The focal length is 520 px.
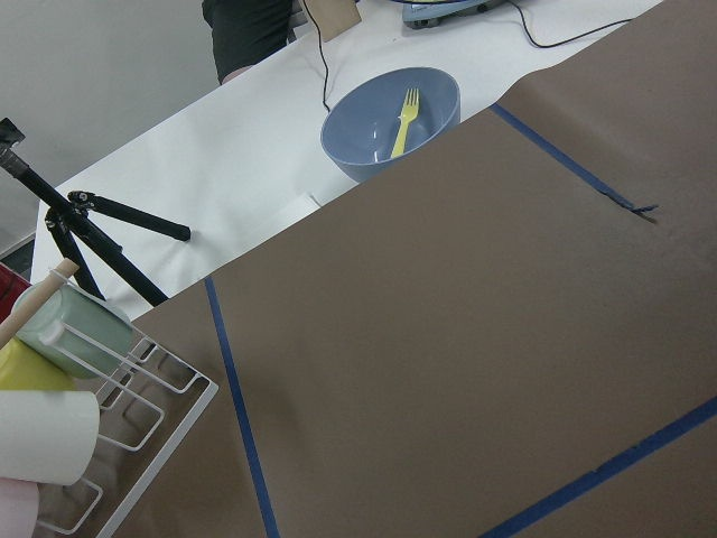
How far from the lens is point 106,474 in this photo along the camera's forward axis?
1.640 ft

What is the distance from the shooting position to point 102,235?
28.09 inches

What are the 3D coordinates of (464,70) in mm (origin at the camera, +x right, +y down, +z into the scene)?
(173, -332, 856)

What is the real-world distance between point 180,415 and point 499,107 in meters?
0.48

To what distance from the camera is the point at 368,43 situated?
103.0 cm

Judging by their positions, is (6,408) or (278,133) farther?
(278,133)

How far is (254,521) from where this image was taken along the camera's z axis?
16.63 inches

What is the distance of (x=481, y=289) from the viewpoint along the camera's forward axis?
0.47m

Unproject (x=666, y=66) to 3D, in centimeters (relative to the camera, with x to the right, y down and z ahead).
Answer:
(32.5, -21.7, 54.9)

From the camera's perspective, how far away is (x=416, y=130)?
0.74 m

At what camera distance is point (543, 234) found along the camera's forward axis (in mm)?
482

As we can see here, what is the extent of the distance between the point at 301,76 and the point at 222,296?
2.027 feet

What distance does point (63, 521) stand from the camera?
482 millimetres

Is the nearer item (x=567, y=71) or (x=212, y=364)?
(x=212, y=364)

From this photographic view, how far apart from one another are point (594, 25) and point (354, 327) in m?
0.64

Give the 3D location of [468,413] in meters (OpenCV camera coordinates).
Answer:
(0.086, 0.111, 0.410)

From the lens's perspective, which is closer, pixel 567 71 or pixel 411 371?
pixel 411 371

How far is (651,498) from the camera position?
333 millimetres

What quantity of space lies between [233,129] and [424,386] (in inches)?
29.77

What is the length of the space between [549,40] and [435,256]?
0.51m

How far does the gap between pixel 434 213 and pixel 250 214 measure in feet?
1.26

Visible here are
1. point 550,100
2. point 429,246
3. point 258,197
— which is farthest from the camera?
point 258,197

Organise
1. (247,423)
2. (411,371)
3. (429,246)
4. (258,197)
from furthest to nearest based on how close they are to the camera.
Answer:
(258,197)
(429,246)
(247,423)
(411,371)
